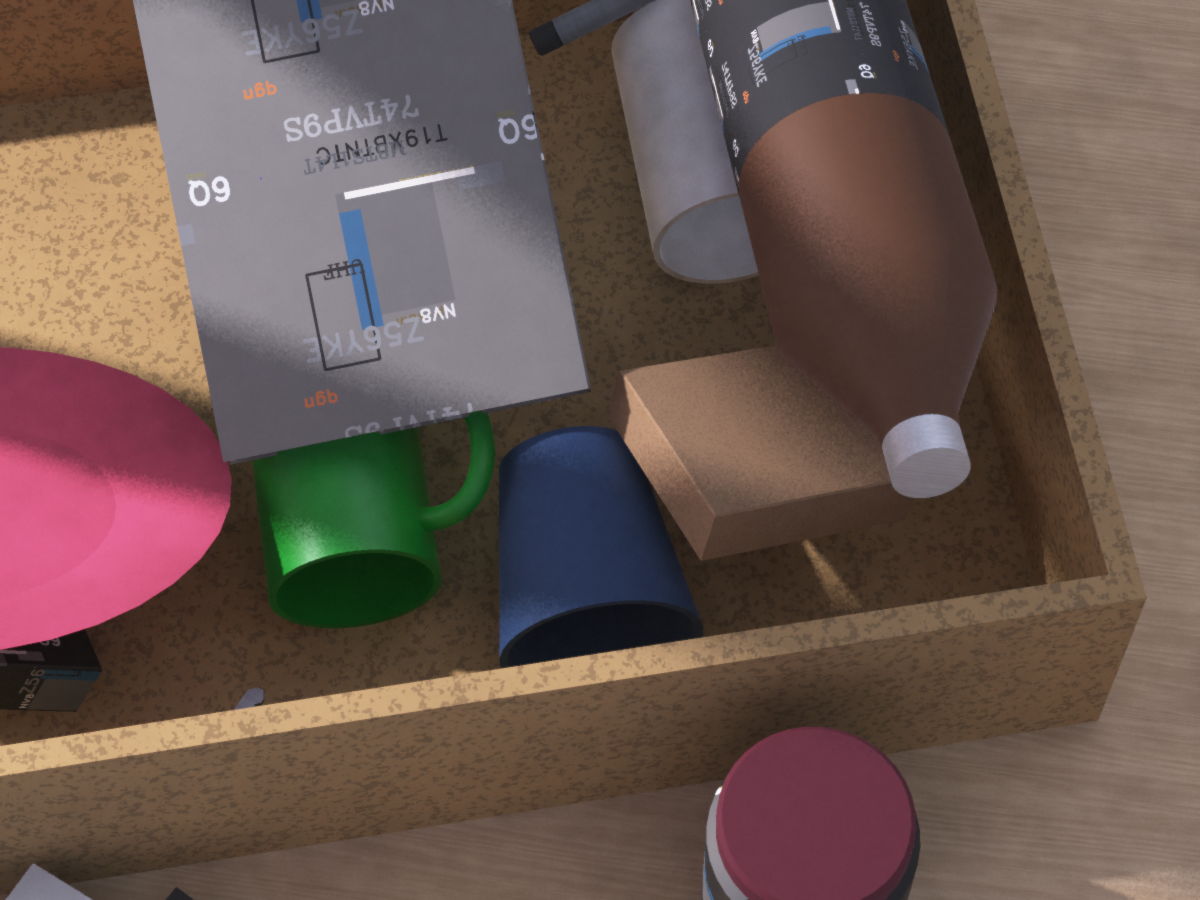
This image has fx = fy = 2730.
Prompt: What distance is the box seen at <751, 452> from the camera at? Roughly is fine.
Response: roughly 1097 millimeters

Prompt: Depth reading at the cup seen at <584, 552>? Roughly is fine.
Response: roughly 1083 millimeters

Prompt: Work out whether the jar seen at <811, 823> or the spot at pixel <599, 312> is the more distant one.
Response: the spot at pixel <599, 312>

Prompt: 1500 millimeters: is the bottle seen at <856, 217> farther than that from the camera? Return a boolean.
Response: false

